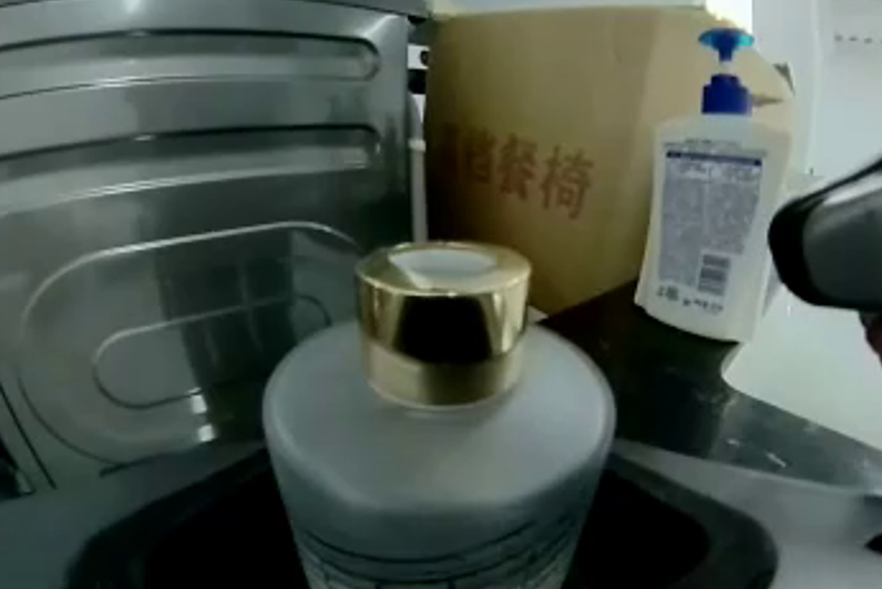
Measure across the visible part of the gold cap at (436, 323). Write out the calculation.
True span ~ 3.5 cm
Edges: (360, 323), (523, 323)
Span in pixels = 523 - 360 = 163 px
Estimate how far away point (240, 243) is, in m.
0.361
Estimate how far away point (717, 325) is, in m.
0.213
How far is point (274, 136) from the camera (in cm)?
35.2
